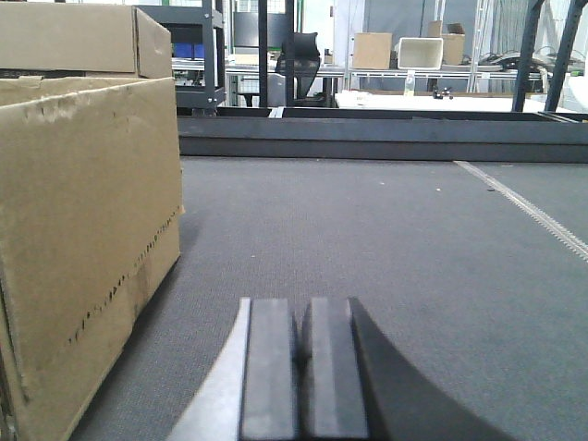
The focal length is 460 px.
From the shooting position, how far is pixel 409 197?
2.446ft

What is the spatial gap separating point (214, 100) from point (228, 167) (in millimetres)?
851

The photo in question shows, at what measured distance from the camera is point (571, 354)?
381 millimetres

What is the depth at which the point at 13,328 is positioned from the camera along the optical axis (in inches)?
8.82

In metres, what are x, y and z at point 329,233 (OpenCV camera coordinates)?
(0.047, 0.017, 0.603)

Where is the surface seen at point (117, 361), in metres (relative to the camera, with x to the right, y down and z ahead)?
(-0.138, 0.111, 0.366)

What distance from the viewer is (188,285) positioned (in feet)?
1.559

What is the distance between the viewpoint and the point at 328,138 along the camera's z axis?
0.950 meters

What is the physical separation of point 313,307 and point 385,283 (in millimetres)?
393

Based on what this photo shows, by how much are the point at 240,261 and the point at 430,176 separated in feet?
1.557

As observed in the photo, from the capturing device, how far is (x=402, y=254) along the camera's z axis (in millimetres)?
547

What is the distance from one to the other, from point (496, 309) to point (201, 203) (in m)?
0.442

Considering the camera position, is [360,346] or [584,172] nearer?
[360,346]

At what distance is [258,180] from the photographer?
81.9 centimetres

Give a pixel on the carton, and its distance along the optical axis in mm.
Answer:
(83,230), 285 mm

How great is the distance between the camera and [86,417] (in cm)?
31.4

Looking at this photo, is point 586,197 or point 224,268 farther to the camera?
point 586,197

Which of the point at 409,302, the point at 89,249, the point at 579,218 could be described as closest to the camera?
the point at 89,249
